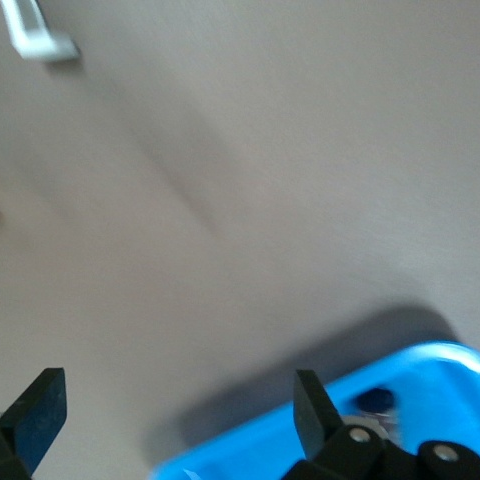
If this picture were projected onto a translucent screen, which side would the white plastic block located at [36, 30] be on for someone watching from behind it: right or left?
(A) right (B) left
(A)
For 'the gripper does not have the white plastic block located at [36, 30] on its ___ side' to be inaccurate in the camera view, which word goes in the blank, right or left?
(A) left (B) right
(A)
